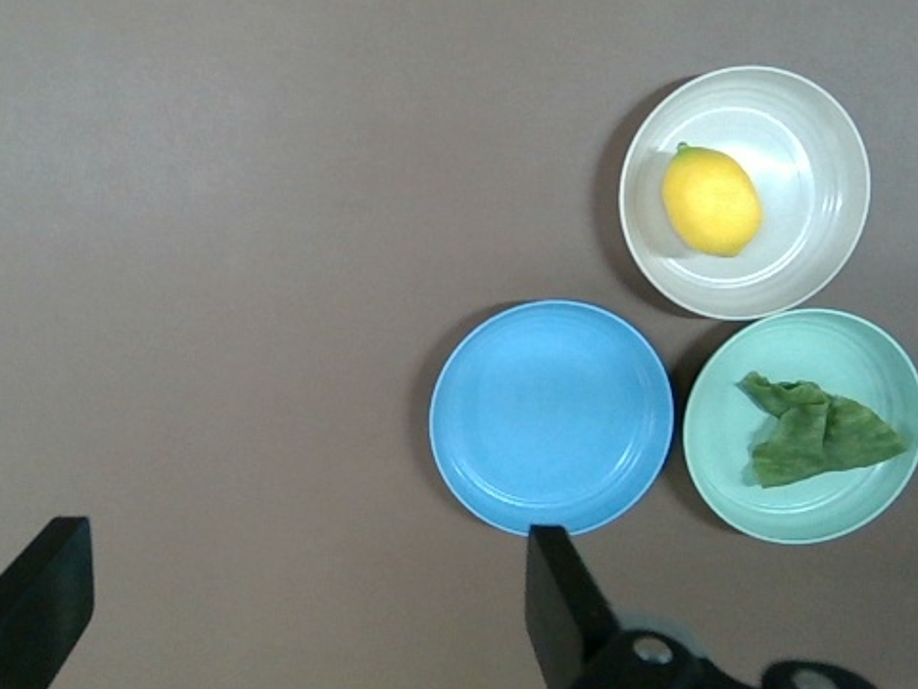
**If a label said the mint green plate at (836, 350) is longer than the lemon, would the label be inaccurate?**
No

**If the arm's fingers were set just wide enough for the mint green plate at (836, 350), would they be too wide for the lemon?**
Yes

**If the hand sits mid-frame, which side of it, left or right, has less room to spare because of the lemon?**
Right

